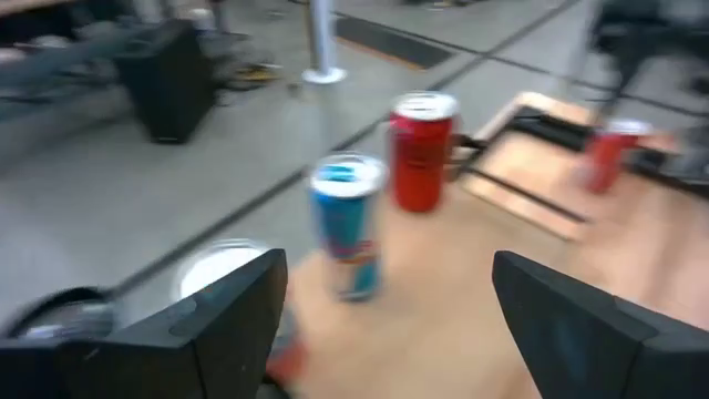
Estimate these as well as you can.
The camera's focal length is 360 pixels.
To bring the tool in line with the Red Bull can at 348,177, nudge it left.
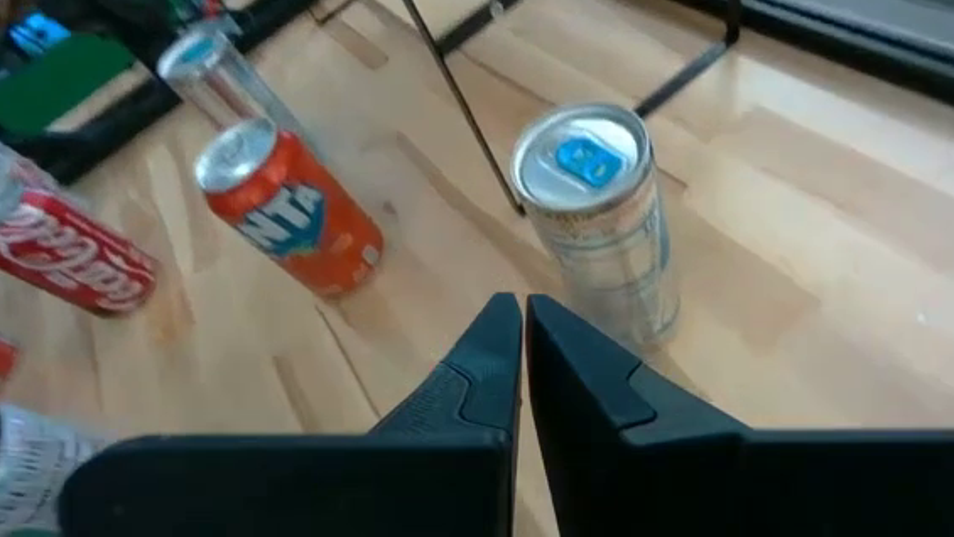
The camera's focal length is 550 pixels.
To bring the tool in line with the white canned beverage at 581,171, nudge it right.
